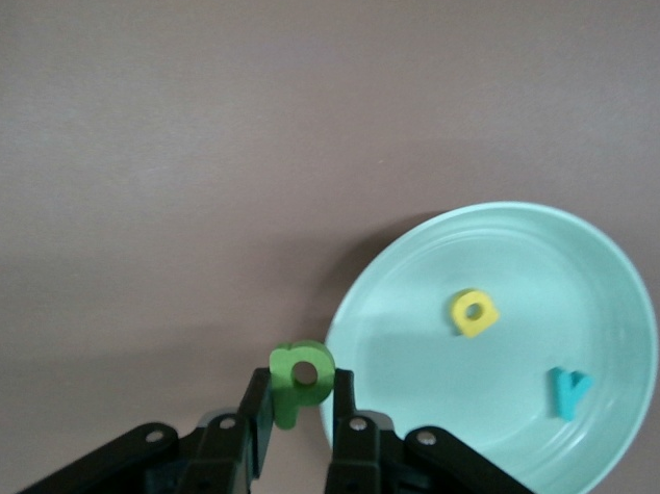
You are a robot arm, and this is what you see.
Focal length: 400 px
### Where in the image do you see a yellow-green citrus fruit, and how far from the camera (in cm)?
I don't see any yellow-green citrus fruit in this image.

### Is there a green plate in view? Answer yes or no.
Yes.

